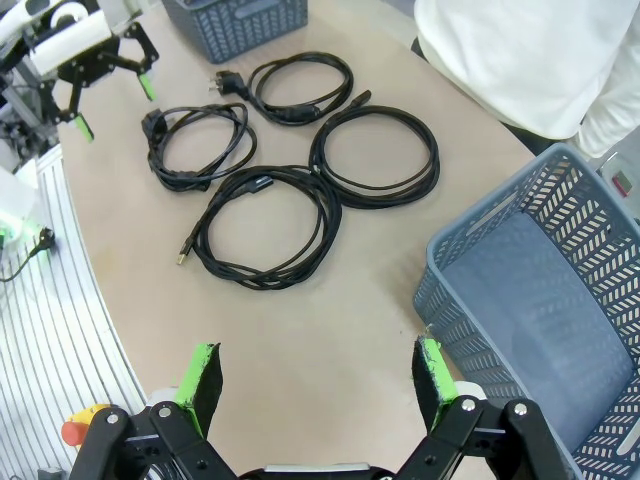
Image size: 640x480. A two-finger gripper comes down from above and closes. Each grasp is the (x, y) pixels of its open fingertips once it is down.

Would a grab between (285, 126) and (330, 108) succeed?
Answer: No

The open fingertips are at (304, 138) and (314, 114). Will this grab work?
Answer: No

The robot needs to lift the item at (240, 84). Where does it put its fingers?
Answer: [[249, 73], [282, 78]]

